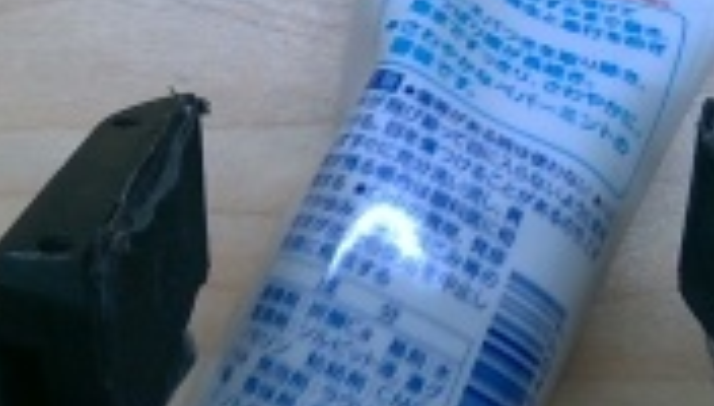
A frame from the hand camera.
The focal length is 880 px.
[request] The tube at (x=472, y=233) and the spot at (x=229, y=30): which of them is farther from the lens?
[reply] spot at (x=229, y=30)
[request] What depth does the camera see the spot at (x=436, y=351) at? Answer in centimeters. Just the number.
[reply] 10
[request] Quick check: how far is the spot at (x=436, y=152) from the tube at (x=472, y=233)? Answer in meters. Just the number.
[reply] 0.01
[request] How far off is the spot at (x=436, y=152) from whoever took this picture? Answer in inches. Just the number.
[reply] 4
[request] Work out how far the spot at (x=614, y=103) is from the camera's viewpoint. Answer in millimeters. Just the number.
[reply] 113
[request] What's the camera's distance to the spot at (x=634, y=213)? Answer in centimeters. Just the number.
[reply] 12
